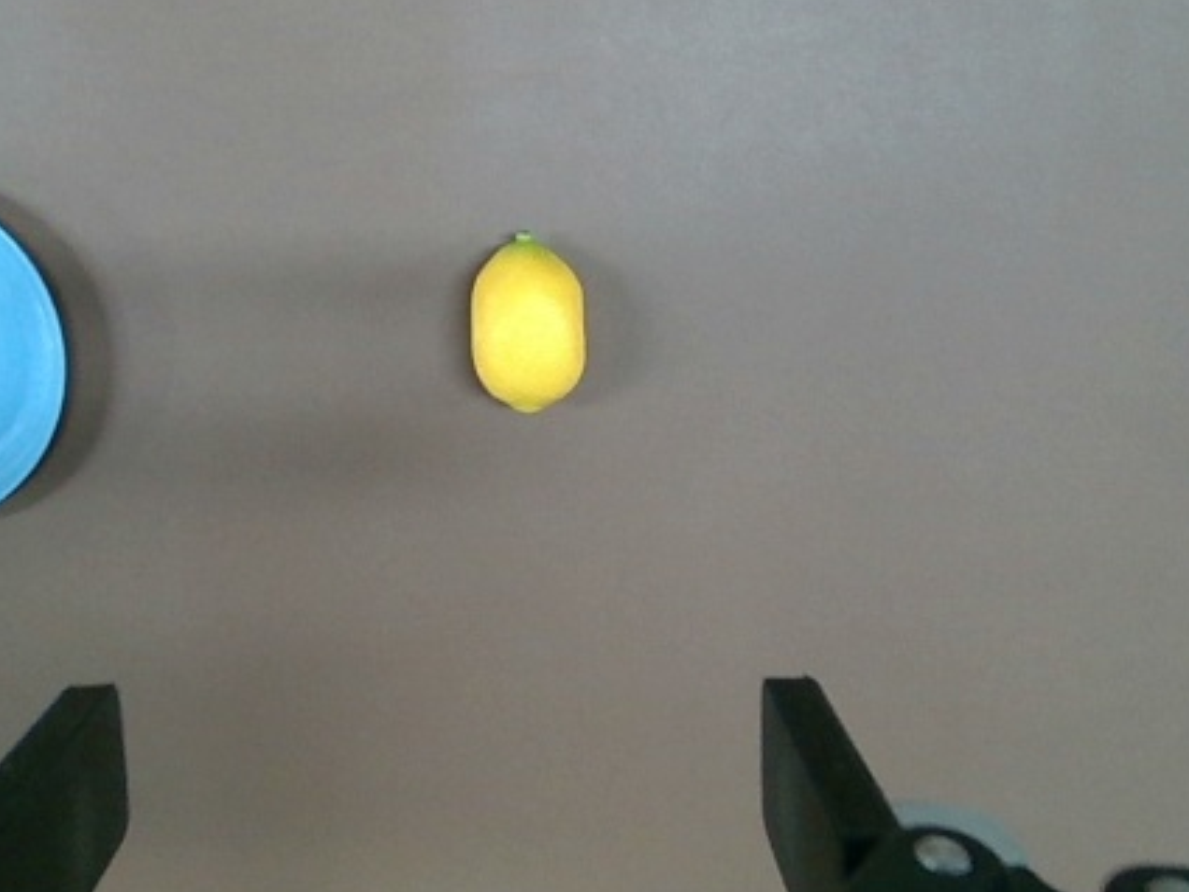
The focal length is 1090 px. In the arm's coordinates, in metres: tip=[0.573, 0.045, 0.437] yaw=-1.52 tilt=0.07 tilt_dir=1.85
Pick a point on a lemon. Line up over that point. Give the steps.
Lemon: pixel (525, 290)
Going straight down, the gripper lands at: (537, 323)
Gap right in the image ~ -0.006 m
Gap up in the image ~ 0.015 m
Image right, in the arm's axes = (cos(yaw), sin(yaw)) = (cos(-1.52), sin(-1.52)) = (0.051, -0.999)
Image up, in the arm's axes = (-sin(yaw), cos(yaw)) = (0.999, 0.051)
Move = gap right * image right + gap up * image up = -0.006 * (0.051, -0.999) + 0.015 * (0.999, 0.051) = (0.015, 0.007) m
Target = tip + move = (0.573, 0.045) + (0.015, 0.007) = (0.588, 0.052) m
Length of the move = sqrt(0.015**2 + 0.007**2) = 0.017 m
Lined up before the move (within 0.02 m)? 0.017 < 0.02, so yes
